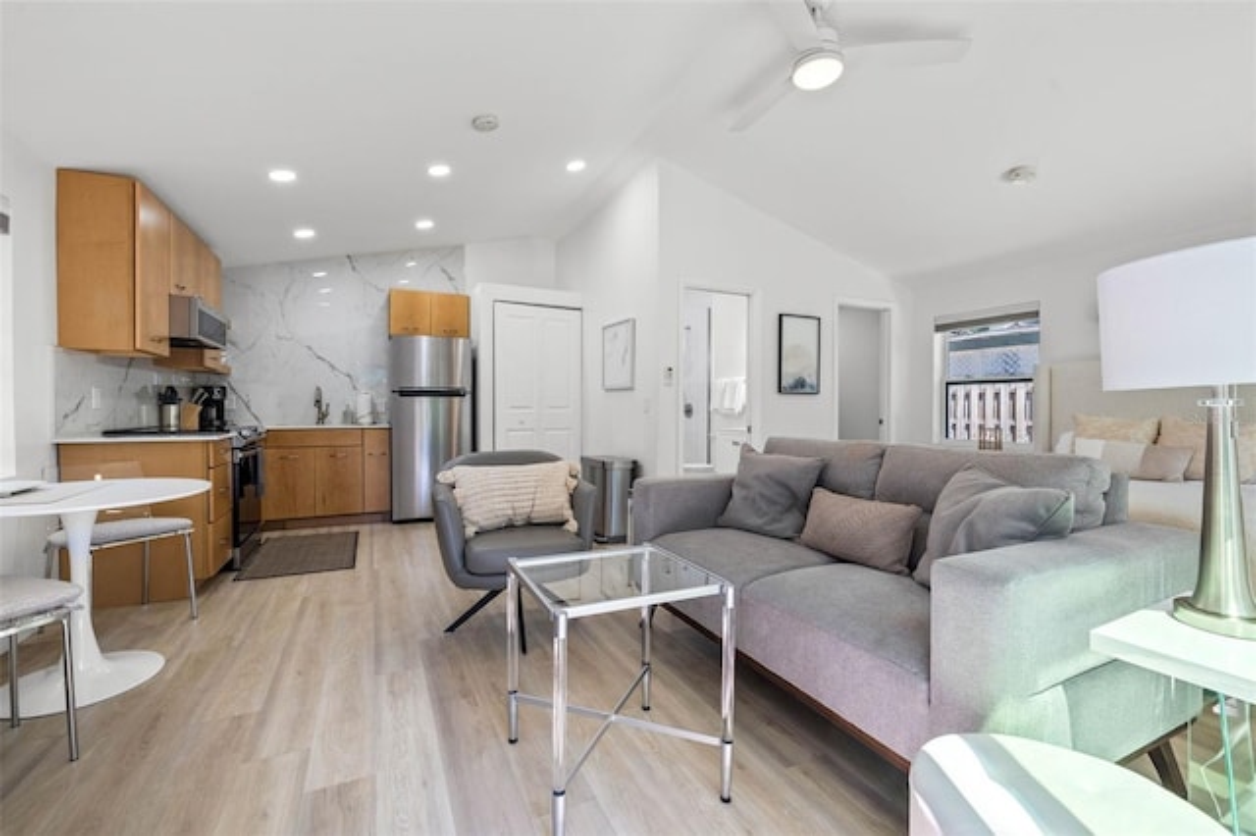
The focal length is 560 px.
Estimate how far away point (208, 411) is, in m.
4.434
